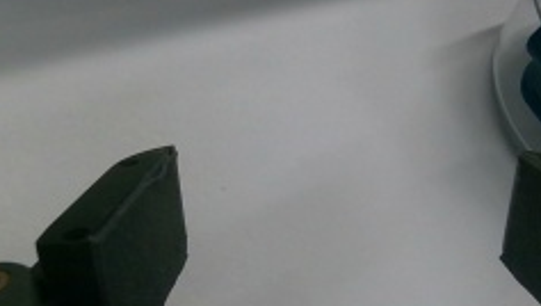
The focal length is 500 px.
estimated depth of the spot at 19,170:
165 millimetres
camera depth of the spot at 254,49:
214 millimetres
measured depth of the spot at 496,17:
263 millimetres
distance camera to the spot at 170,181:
100 millimetres
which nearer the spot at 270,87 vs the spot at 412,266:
the spot at 412,266
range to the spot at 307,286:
163 millimetres
